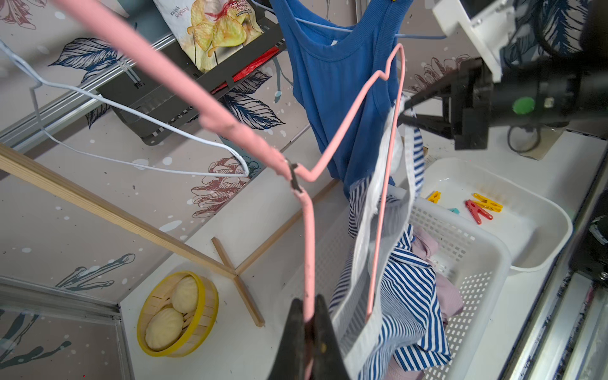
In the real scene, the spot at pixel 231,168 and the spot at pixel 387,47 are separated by 58 centimeters, point to point.
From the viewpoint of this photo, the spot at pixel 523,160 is 52 centimeters away.
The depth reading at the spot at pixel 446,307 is 34 centimeters.
